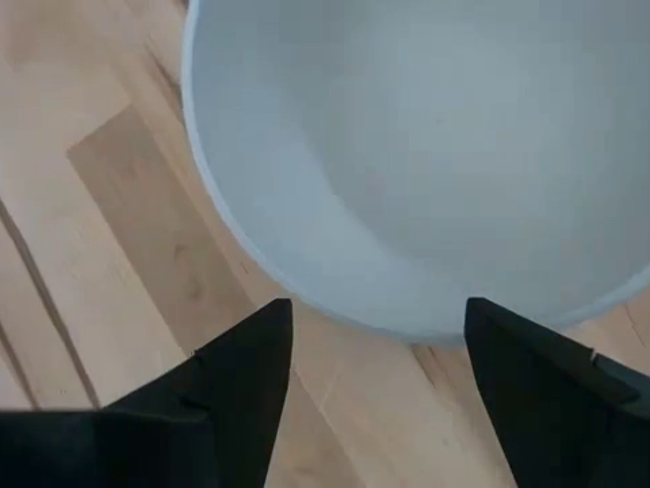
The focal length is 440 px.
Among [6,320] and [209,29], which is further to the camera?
[6,320]

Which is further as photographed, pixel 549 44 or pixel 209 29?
pixel 549 44

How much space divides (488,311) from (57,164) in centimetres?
22.8

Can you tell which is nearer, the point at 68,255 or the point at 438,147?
the point at 438,147

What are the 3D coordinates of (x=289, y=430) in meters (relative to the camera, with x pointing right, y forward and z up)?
(-0.017, 0.214, -0.091)

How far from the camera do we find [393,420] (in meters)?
0.206

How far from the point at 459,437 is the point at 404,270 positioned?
9.5 centimetres

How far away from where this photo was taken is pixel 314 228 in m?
0.164

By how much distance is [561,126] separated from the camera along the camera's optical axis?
0.581 ft

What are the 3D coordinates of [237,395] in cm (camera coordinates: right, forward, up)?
(-1.3, 6.5, -2.2)

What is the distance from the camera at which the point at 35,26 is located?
23.3 centimetres

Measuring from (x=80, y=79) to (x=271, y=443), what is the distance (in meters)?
0.221

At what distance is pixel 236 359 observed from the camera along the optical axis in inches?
2.84

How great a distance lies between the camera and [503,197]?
7.20 inches

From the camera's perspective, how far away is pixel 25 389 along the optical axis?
0.771 feet

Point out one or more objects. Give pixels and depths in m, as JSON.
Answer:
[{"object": "white bowl", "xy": [452, 149], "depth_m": 0.195}]

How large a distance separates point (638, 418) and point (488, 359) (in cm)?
3.9

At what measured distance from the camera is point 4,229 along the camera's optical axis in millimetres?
236
